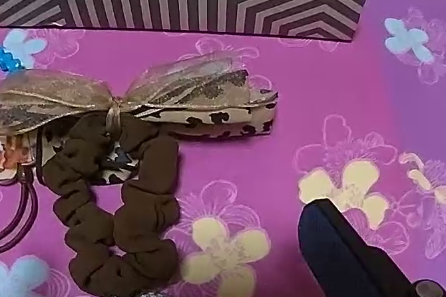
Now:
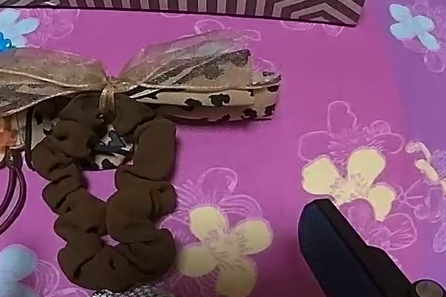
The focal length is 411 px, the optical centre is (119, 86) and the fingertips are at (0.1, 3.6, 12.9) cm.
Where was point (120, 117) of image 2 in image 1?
[125, 135]
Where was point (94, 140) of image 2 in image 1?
[101, 157]
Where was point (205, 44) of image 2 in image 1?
[206, 64]
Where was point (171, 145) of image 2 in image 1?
[174, 161]
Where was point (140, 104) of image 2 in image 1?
[145, 123]
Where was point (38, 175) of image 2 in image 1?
[49, 189]
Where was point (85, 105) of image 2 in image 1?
[93, 124]
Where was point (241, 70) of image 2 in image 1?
[239, 90]
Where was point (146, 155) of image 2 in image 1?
[150, 170]
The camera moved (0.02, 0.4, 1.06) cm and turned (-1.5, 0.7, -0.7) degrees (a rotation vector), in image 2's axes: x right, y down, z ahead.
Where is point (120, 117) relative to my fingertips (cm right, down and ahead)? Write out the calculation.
In image 1: (125, 135)
Lens distortion: small
Without the rotation = (125, 135) rotated by (1.5, -0.7, 0.7) degrees = (119, 124)
Disparity in y = 124 - 117 = 7 px, too small to triangulate
Depth by eye ≈ 17.0 cm
Right of the camera = (x - centre x) * depth / focal length = (120 - 119) * 17.0 / 411 = 0.0 cm
Down from the camera = (y - centre y) * depth / focal length = (117 - 86) * 17.0 / 411 = 1.3 cm
Offset = (right, down, depth) - fingertips = (0.0, 1.3, 17.0) - (0.1, 3.6, 12.9) = (-0.1, -2.3, 4.1) cm
Would closing now pinch that exact spot? no
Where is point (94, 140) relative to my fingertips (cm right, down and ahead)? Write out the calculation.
In image 1: (101, 157)
Lens distortion: small
Without the rotation = (101, 157) rotated by (1.5, -0.7, 0.7) degrees = (95, 146)
Disparity in y = 146 - 140 = 6 px, too small to triangulate
Depth by eye ≈ 17.1 cm
Right of the camera = (x - centre x) * depth / focal length = (94 - 119) * 17.1 / 411 = -1.0 cm
Down from the camera = (y - centre y) * depth / focal length = (140 - 86) * 17.1 / 411 = 2.2 cm
Offset = (right, down, depth) - fingertips = (-1.0, 2.2, 17.1) - (0.1, 3.6, 12.9) = (-1.1, -1.4, 4.2) cm
Would closing now pinch that exact spot? no
